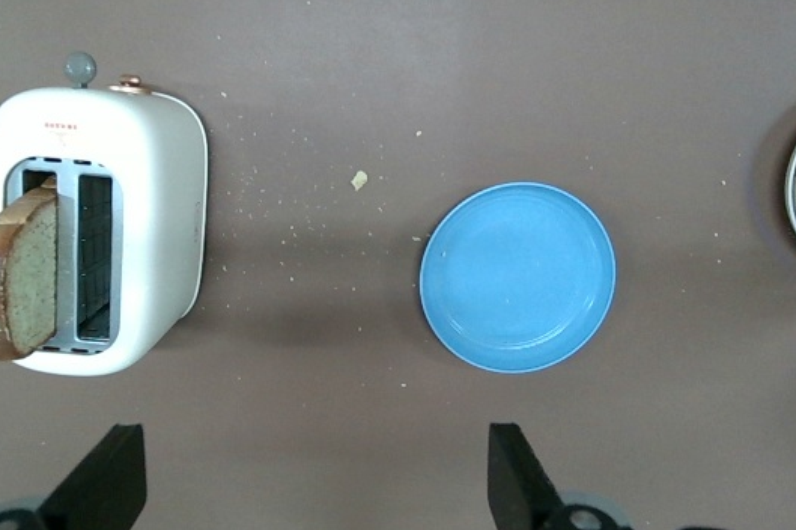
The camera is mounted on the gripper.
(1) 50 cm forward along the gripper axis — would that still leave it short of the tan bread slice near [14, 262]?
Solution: No.
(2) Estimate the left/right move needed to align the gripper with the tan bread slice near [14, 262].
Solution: 21.2 cm left.
